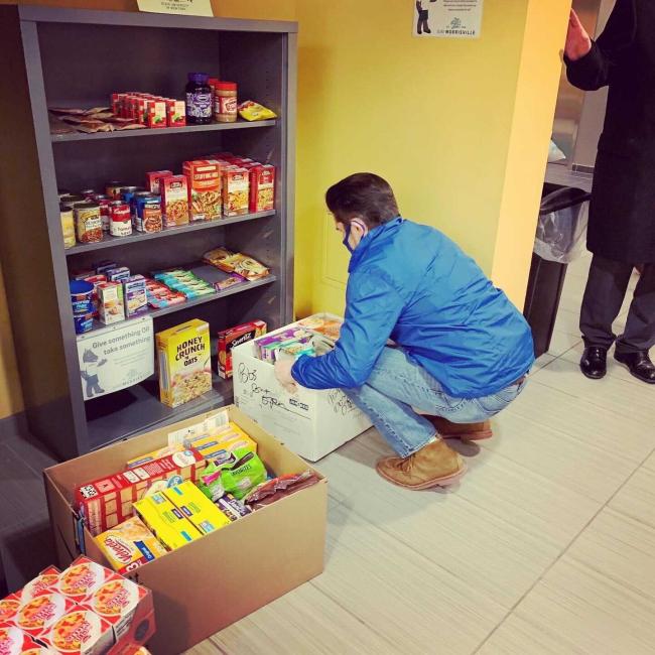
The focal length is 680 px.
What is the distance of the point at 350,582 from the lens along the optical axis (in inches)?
76.2

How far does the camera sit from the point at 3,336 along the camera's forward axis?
2459 mm

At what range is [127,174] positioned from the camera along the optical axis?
256 centimetres

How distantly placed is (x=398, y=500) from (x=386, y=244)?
0.87 meters

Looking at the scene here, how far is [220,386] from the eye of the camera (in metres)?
2.89

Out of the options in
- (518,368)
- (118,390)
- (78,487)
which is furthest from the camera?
(118,390)

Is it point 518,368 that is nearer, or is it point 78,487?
point 78,487

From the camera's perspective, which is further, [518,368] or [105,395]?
[105,395]

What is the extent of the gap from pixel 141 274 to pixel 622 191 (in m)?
1.99

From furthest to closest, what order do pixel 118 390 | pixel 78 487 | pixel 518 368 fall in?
pixel 118 390
pixel 518 368
pixel 78 487

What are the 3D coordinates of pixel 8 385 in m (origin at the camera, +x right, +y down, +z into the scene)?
(-1.18, 0.21, 2.53)

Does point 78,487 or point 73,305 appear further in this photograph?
point 73,305

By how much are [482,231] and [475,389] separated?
0.73m

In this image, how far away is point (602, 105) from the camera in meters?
6.52

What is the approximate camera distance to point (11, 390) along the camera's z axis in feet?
8.34

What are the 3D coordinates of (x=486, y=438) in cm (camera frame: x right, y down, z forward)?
(61, 43, 262)

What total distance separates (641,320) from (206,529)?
7.72 ft

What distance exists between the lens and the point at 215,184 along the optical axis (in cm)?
257

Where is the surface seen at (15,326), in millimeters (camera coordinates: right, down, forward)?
(-1109, -2, 2426)

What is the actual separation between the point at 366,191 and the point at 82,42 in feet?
3.61

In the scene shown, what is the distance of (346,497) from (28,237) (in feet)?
4.34

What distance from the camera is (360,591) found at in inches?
75.2

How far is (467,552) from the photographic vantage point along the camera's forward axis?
207cm
